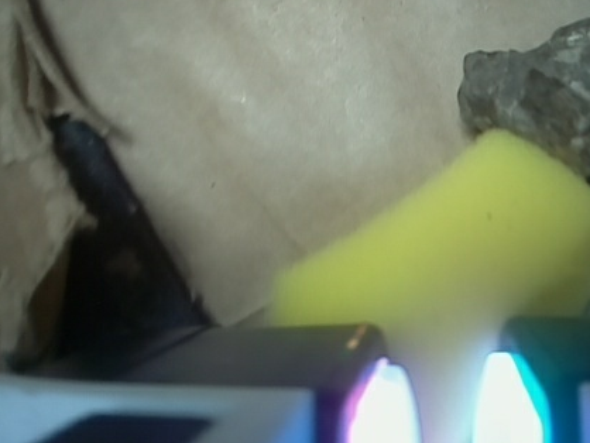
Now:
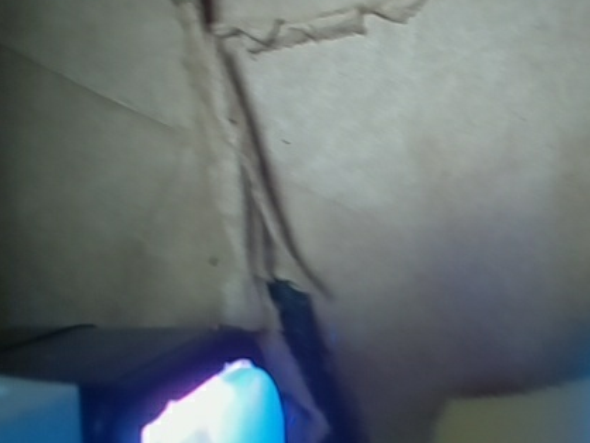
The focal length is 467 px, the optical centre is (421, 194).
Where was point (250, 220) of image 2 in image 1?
[23, 60]
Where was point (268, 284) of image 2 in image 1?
[45, 117]
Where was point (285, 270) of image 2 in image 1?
[67, 108]
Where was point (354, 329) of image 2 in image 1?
[158, 170]
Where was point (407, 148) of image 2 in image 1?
out of view
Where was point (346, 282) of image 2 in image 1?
[141, 123]
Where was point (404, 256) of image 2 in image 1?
[195, 85]
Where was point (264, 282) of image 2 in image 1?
[39, 115]
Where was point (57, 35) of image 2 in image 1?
out of view
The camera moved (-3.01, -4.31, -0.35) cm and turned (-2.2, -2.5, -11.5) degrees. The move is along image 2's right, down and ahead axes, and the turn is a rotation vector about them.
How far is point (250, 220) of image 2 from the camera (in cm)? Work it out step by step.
Match in image 1: (23, 60)
Lens distortion: too large to triangulate
Estimated depth: about 8.0 cm
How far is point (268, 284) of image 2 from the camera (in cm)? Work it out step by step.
Match in image 1: (45, 117)
Lens distortion: too large to triangulate
Estimated depth: about 7.9 cm
